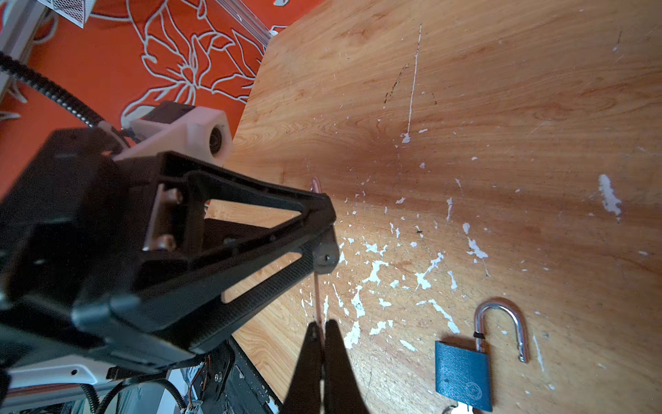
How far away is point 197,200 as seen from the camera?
105mm

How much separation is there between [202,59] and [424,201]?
2.385 feet

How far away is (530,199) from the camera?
0.632ft

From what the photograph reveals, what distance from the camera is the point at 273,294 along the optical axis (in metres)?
0.12

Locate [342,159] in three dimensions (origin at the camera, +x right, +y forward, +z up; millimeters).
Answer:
(28, 358, 59)

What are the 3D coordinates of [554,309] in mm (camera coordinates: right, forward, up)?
(165, 165, -73)

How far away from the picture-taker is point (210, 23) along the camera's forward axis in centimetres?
67.1

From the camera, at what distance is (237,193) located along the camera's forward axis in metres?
0.11

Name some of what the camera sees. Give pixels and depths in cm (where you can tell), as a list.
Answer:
- padlock (463, 375): 17.7 cm
- key (463, 408)

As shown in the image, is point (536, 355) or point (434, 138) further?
point (434, 138)

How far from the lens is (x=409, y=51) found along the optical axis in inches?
13.04

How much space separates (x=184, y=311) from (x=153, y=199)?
0.04m

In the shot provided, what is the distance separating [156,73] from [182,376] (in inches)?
26.30

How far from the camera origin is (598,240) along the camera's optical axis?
6.36 inches

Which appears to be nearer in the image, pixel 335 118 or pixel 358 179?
pixel 358 179

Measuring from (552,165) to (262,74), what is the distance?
2.317 ft

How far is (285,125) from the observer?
507mm
